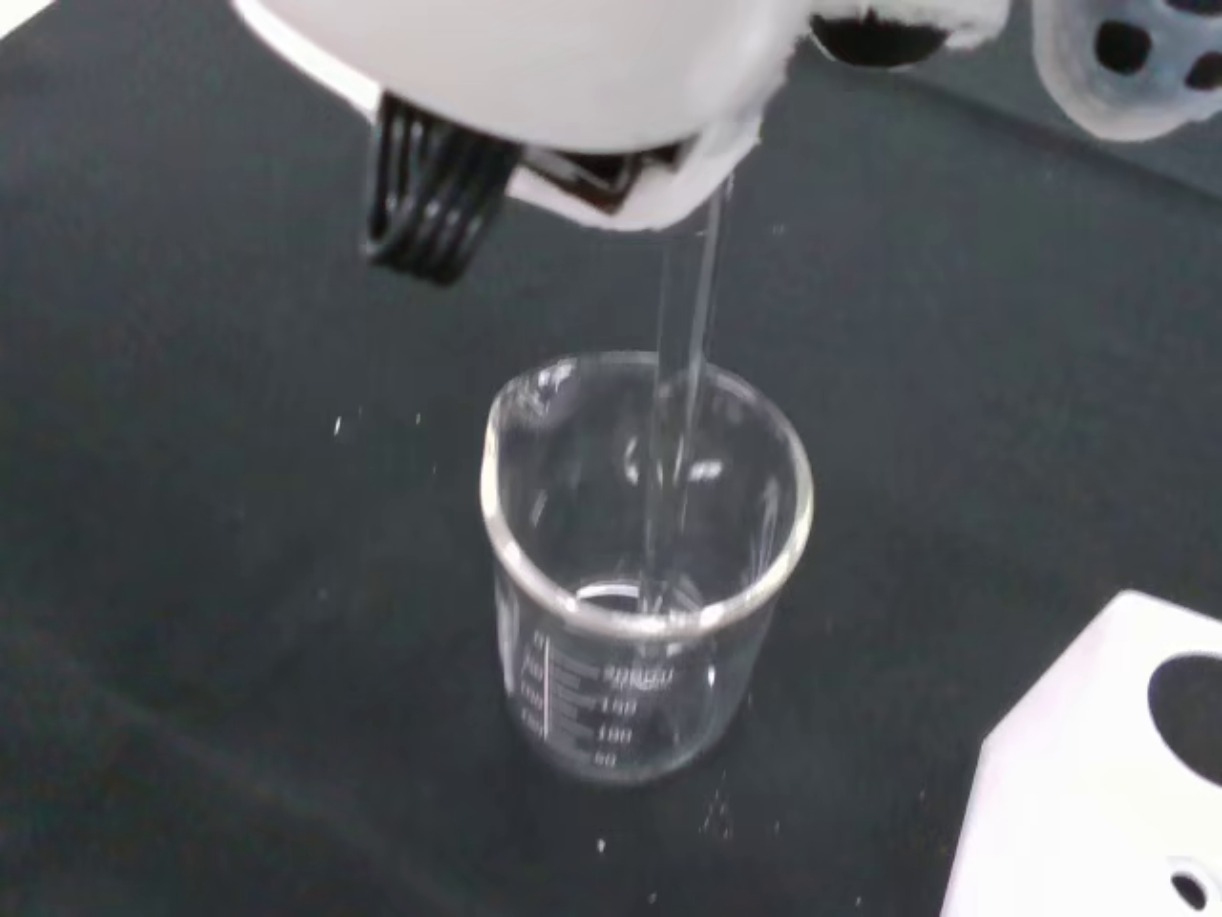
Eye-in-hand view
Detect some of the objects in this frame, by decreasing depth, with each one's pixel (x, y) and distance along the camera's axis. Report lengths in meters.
- clear glass beaker: [606, 690], 0.246 m
- white plastic holder: [1079, 805], 0.218 m

